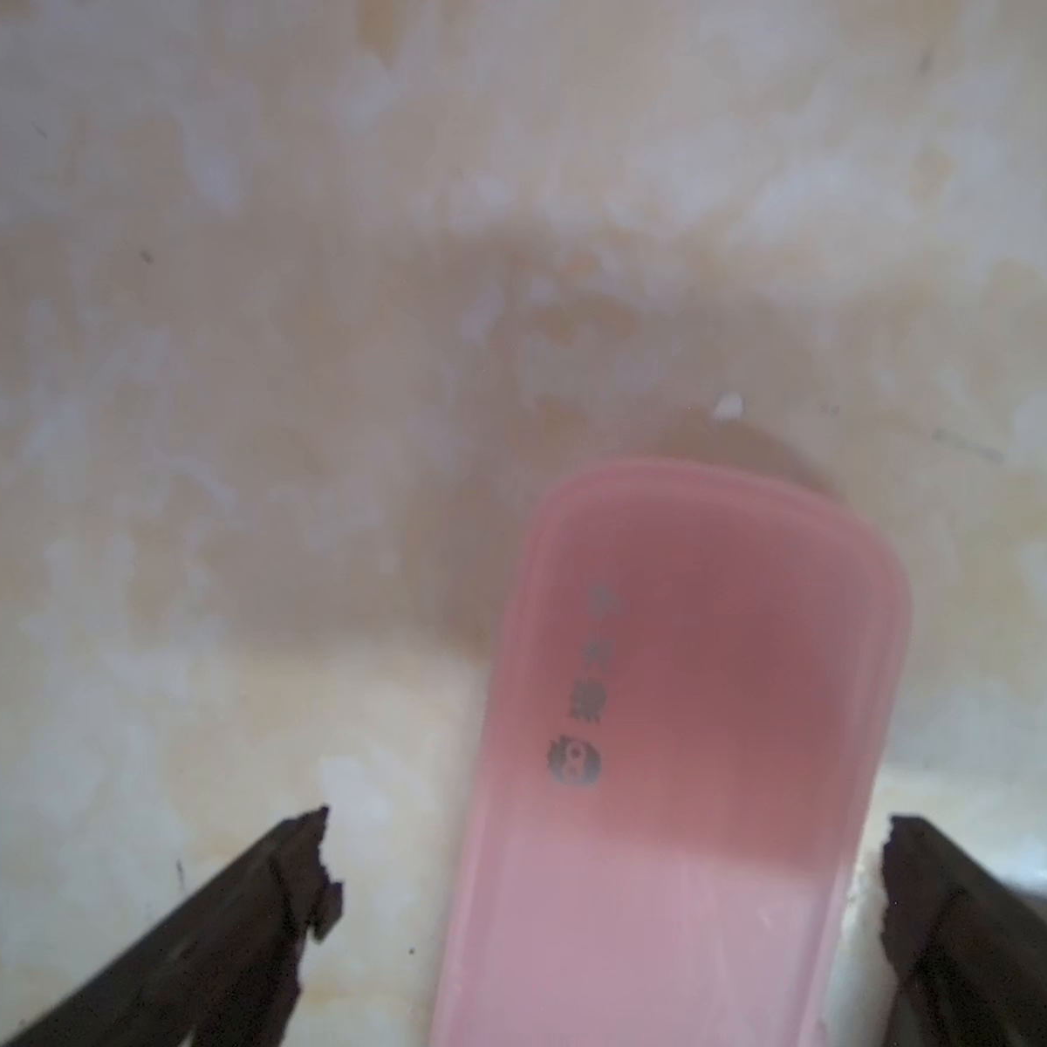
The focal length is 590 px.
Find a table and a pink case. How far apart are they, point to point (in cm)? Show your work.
Table: at (113, 365), depth ≈ 14.4 cm
Pink case: at (674, 772), depth ≈ 12.9 cm
Gap in the image plane ≈ 16.1 cm
Depth gap = 14.4 - 12.9 = 1.5 cm
Total distance = √(gap in the image plane² + depth gap²) = √(16.1² + 1.5²) = 16.2 cm
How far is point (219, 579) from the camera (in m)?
0.143
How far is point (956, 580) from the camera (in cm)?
11.9
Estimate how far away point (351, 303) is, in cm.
13.4
